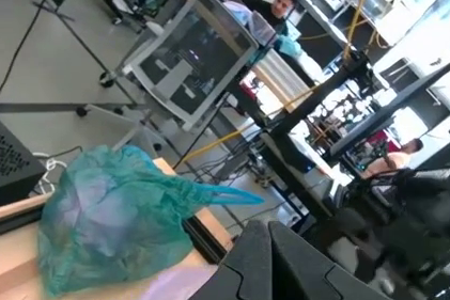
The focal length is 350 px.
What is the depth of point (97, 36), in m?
3.35
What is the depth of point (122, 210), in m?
0.54
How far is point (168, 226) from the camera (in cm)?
59.0
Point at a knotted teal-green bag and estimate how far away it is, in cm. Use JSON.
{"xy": [108, 221], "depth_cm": 52.8}
